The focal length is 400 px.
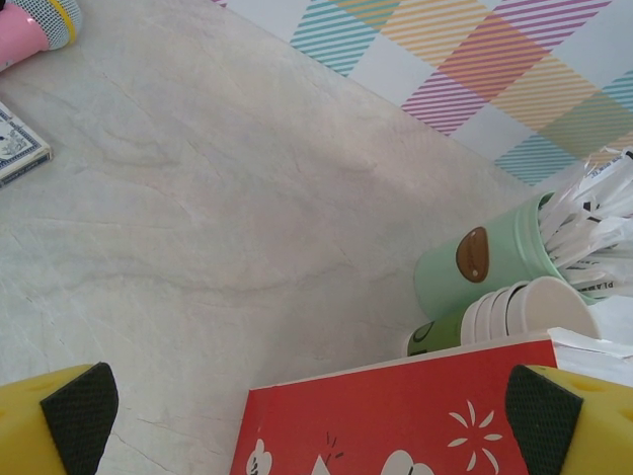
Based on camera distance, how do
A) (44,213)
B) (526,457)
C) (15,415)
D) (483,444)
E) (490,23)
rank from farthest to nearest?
(490,23) > (44,213) > (483,444) > (526,457) > (15,415)

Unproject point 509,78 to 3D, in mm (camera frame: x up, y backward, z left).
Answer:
(197, -494, -240)

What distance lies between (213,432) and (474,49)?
489mm

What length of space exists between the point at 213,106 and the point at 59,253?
212 mm

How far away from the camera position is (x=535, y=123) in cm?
54.2

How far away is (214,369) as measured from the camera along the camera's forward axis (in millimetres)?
323

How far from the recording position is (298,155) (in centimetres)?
44.9

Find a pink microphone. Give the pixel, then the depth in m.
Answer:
(25, 23), 0.318 m

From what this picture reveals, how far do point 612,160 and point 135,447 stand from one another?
1.451 feet

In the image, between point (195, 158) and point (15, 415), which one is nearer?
point (15, 415)

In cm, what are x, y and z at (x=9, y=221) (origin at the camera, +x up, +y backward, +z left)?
(1.2, -29.5, 23.4)

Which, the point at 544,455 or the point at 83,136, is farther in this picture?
the point at 83,136

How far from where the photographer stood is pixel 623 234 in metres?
0.268

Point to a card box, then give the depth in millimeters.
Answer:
(10, 150), 297 millimeters

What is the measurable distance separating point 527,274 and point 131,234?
0.336 meters

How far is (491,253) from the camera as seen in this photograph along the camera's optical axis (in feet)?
1.206

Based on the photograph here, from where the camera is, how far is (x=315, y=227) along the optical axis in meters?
0.423

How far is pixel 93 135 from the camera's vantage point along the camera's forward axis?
0.350 m

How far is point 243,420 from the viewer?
0.314m

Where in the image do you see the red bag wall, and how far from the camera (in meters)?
[395,418], 0.166 meters
